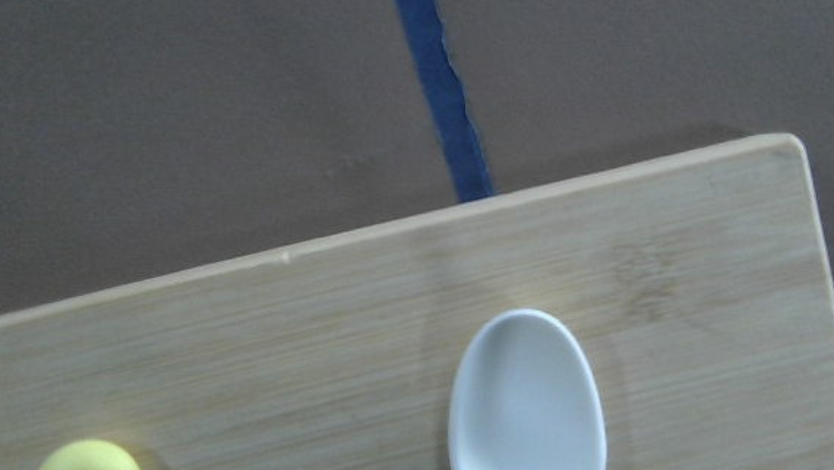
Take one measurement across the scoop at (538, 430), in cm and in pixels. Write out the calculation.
Real size ≈ 3.4 cm
Edges: (448, 430), (603, 430)
Apparent size = 603 - 448 = 155 px
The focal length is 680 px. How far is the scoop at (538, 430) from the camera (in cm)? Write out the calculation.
Distance = focal length * real size / apparent size = 680 * 3.4 / 155 = 14.9 cm
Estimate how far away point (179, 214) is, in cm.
16.4
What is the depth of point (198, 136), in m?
0.164
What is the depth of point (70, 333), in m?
0.150
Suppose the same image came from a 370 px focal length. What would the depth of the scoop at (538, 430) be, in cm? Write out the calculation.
Distance = focal length * real size / apparent size = 370 * 3.4 / 155 = 8.1 cm
